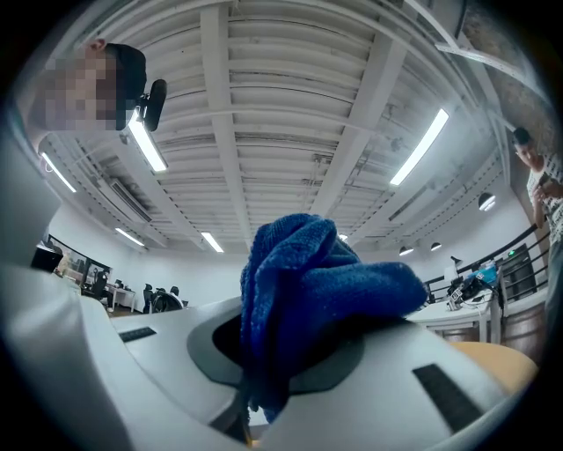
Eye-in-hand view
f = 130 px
Relative to the camera, the spot at pixel (282, 124) sits at a depth of 5 ft.
From the viewpoint of this photo, the spot at pixel (336, 194) is 7 ft away.
Of the spot at pixel (215, 180) and the spot at pixel (288, 256), the one farther from the camera is the spot at pixel (215, 180).
